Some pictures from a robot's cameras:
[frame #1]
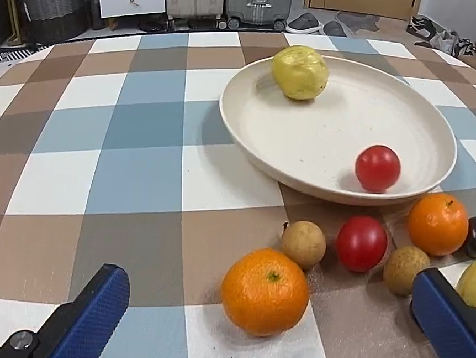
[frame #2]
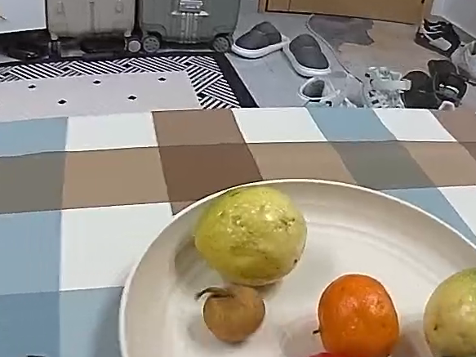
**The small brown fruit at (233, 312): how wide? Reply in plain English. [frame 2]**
A grasp on the small brown fruit at (233, 312) requires a jaw opening of about 3.1 centimeters.

